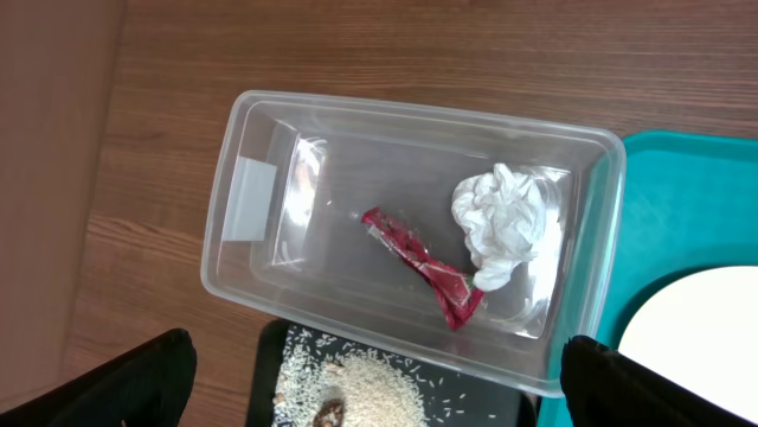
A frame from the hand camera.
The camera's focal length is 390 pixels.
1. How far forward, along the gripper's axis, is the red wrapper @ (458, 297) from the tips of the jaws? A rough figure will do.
The red wrapper @ (458, 297): 214 mm.
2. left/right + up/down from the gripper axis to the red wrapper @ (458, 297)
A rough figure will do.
The in-plane displacement from the gripper axis to the red wrapper @ (458, 297) amounts to 72 mm right and 151 mm down.
